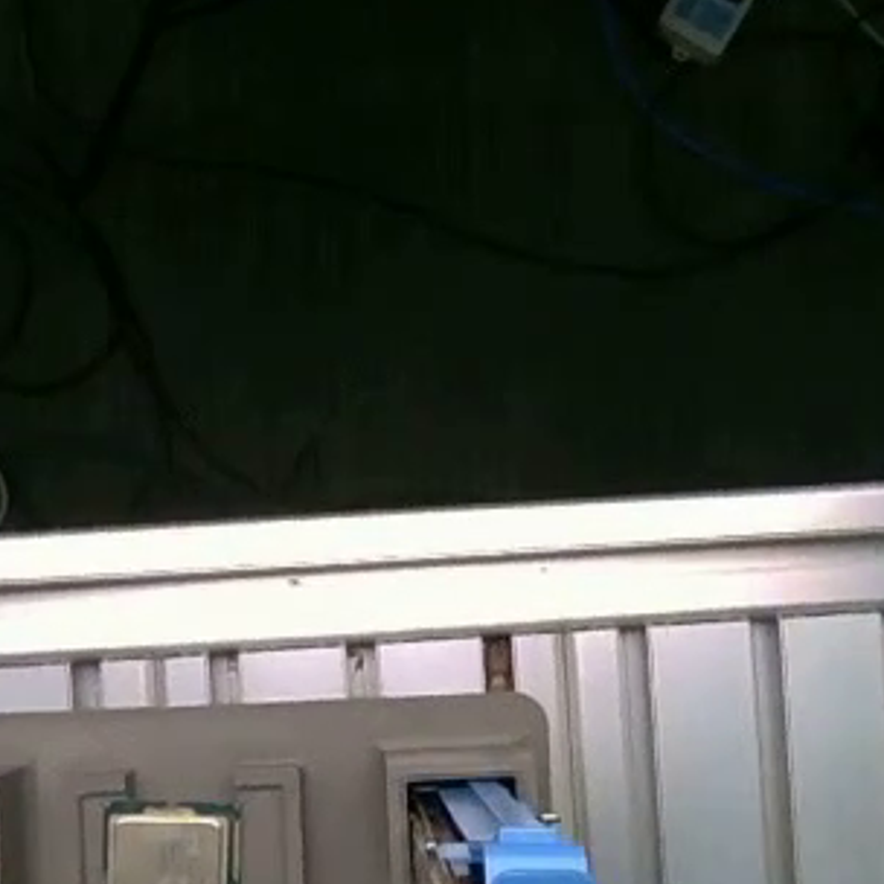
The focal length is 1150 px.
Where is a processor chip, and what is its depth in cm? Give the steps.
Pixel: (173, 882)
Edges: (106, 870), (234, 870)
Span in the image = 234 − 106 = 128 px
True span ≈ 3.5 cm
Depth = focal length × true span ÷ span in the image = 1150 × 3.5 ÷ 128 = 31.4 cm
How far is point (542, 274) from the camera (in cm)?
118.4
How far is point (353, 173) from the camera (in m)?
1.177
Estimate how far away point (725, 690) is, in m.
0.340
